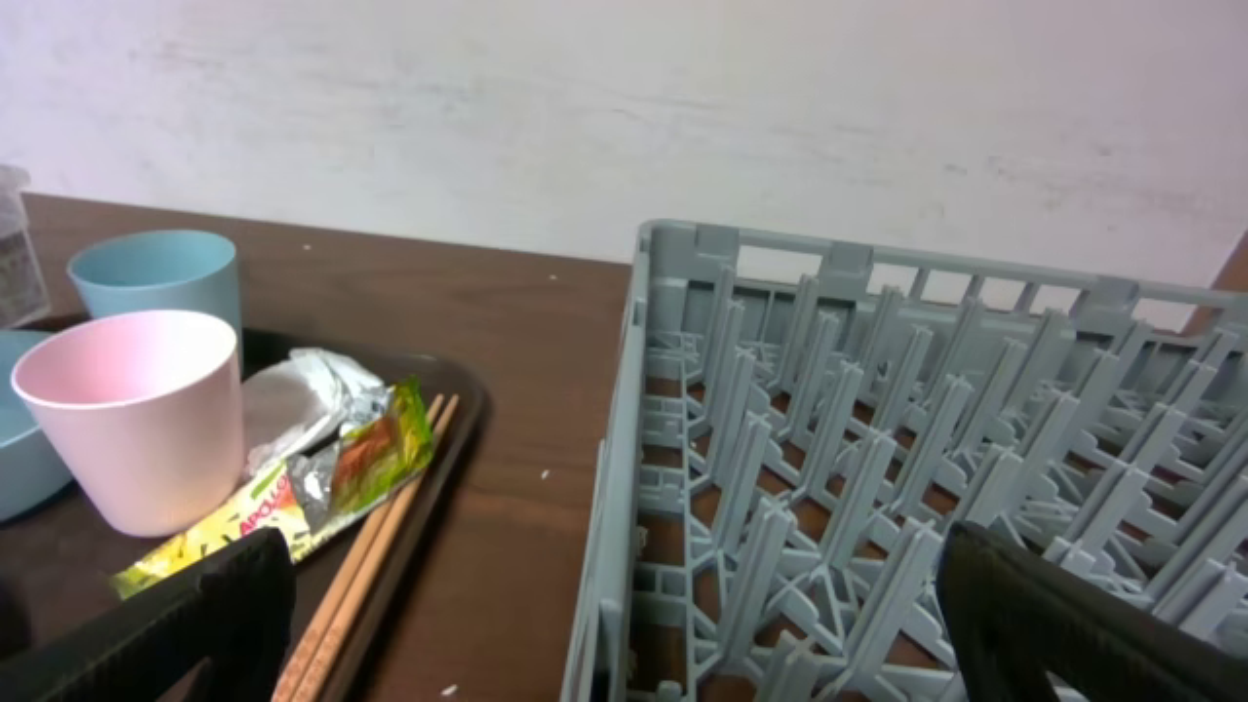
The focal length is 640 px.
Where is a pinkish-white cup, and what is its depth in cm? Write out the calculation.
Location: (127, 383)
Edge pixels: (97, 320), (221, 500)
Size in pixels = √((221 − 97)² + (500 − 320)²) = 219 px
Physical size ≈ 9.7 cm
Distance = focal length × physical size / size in pixels = 640 × 9.7 / 219 = 28.3 cm
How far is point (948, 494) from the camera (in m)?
0.358
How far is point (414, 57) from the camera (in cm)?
53.9
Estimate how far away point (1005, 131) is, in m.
0.543
